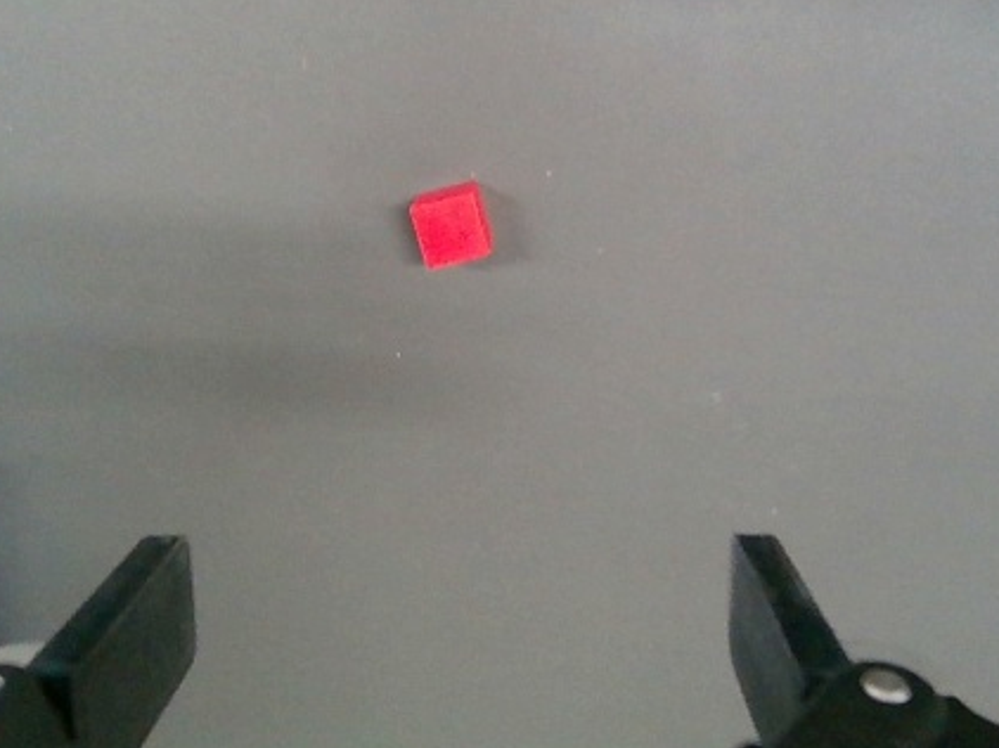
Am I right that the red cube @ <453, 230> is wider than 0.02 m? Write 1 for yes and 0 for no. 1
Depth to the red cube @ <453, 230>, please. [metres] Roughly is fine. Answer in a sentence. From the viewpoint of this photo, the red cube @ <453, 230> is 0.49 m away.
